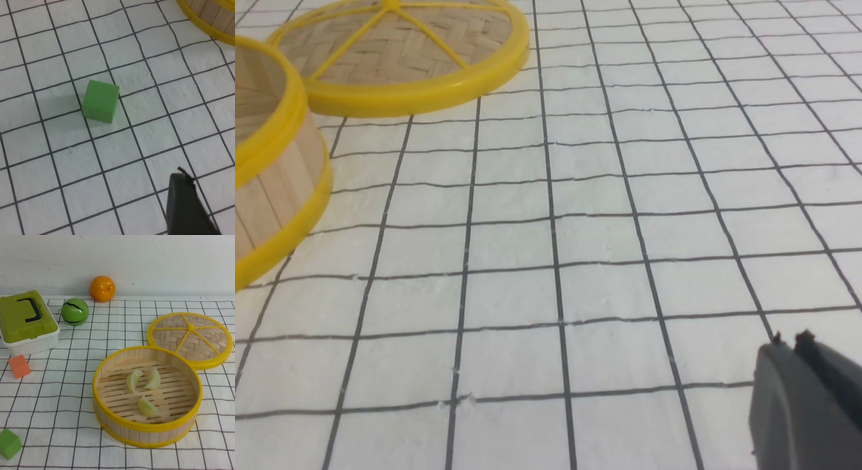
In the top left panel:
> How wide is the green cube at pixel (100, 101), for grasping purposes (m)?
It measures about 0.037 m.
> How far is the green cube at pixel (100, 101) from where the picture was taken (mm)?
I'd say 316 mm.
